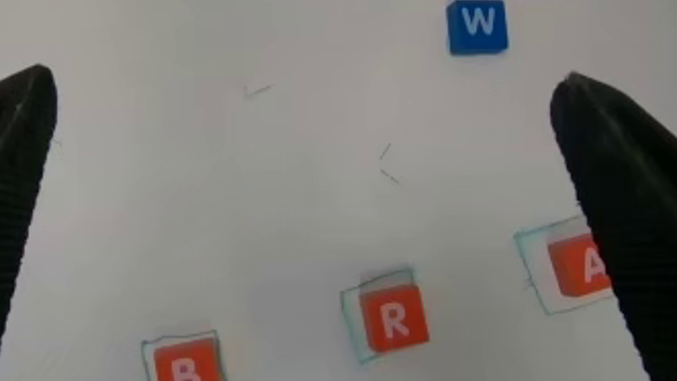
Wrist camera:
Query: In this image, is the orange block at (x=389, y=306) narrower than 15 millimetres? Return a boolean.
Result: false
